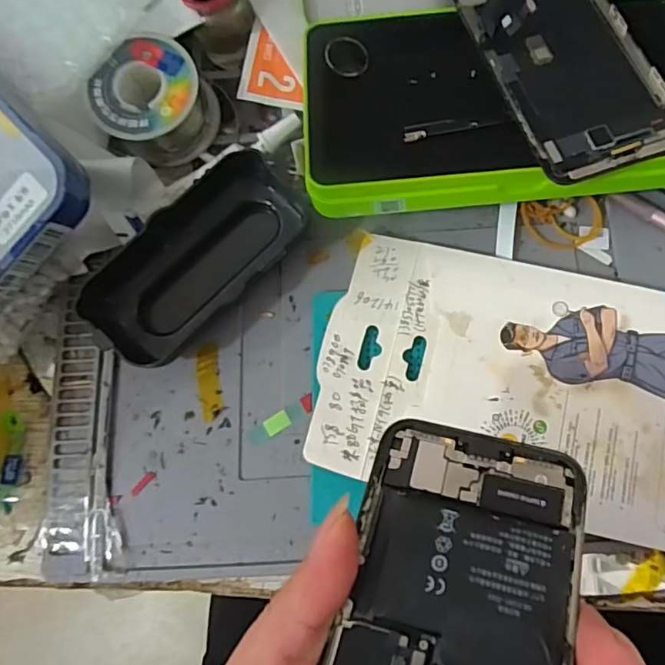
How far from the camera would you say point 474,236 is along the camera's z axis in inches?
10.63

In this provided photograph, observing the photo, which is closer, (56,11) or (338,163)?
(338,163)

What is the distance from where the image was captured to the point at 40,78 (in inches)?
11.15

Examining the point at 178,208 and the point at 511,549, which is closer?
the point at 511,549

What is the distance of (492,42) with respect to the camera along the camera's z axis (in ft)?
0.78

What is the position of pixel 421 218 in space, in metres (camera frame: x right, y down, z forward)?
(0.049, -0.060, 0.279)

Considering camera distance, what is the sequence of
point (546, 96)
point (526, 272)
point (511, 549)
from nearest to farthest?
point (511, 549) < point (546, 96) < point (526, 272)

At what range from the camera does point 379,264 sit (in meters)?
0.27

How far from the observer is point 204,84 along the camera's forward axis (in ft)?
0.99

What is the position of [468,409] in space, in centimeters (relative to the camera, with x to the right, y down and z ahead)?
(6.4, 3.5, 24.0)

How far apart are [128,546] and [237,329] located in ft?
0.37

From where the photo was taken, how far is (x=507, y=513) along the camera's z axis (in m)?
0.16

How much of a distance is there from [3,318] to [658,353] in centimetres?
31.2

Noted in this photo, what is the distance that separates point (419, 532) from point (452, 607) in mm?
23

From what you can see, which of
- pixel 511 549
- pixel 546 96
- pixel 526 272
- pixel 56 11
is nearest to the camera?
pixel 511 549

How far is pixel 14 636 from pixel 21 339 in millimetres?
1016

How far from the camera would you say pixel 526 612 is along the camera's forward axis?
5.77 inches

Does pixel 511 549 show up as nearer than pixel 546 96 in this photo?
Yes

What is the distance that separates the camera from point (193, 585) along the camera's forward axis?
26.7cm

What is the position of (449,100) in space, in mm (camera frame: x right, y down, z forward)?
(58, -112, 254)

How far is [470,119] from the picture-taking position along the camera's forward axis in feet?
0.80

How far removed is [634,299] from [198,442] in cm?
22.2
